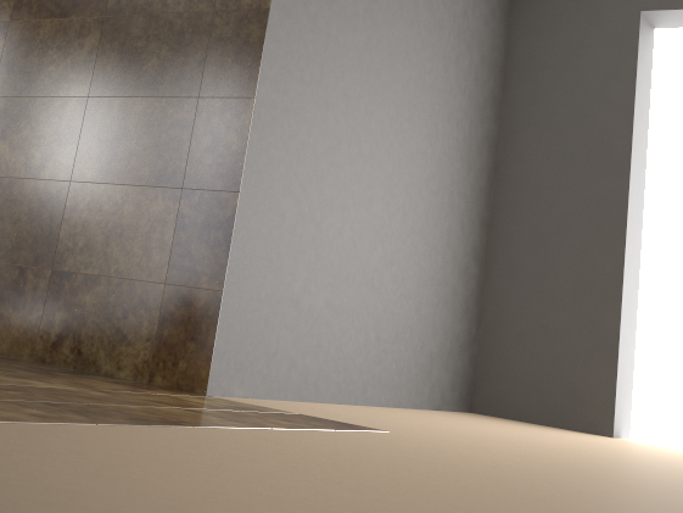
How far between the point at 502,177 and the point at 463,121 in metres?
0.53

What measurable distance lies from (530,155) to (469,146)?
16.9 inches

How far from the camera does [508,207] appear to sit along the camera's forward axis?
5849 millimetres

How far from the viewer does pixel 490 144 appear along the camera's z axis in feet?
19.1

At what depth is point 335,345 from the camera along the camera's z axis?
14.9 feet

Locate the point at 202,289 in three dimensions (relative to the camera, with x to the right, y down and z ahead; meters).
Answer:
(-0.50, 0.11, 3.88)

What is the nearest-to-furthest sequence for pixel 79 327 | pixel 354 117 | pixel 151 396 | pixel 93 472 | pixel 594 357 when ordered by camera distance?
pixel 93 472 < pixel 151 396 < pixel 79 327 < pixel 354 117 < pixel 594 357

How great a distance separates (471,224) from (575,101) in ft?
2.92

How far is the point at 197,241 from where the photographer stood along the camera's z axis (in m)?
3.93

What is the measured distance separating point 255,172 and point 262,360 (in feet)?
2.31

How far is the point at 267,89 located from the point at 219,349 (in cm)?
96

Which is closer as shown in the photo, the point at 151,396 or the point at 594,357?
the point at 151,396

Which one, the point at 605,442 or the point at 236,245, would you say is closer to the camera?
the point at 236,245

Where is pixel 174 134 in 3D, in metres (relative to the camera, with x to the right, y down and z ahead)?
(-0.65, -0.47, 4.06)

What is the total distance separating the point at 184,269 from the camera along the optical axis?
3.94m

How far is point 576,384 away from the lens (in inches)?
218

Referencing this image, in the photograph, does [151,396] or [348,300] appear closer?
[151,396]

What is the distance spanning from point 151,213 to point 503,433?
1628mm

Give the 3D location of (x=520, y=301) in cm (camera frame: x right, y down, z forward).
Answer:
(95, 22, 575)

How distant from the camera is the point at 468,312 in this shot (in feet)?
18.7

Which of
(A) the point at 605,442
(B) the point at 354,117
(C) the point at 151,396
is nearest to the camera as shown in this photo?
(C) the point at 151,396

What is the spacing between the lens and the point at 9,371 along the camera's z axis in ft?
11.4

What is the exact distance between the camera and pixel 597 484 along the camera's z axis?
2.75m
